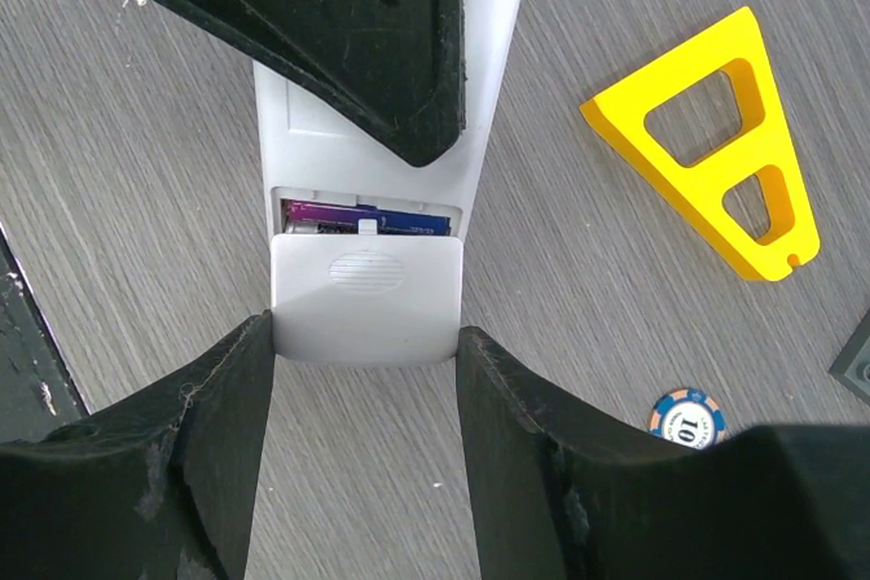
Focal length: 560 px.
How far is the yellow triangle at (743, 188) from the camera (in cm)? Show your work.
Physical size ~ 12.5 cm
Edges: (663, 55), (791, 269)
Size in pixels = sqrt((791 - 663)**2 + (269 - 55)**2) = 249 px
Depth = focal length * physical size / size in pixels = 560 * 12.5 / 249 = 28.1 cm
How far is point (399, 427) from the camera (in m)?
0.265
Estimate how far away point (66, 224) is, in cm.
25.1
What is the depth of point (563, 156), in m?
0.277
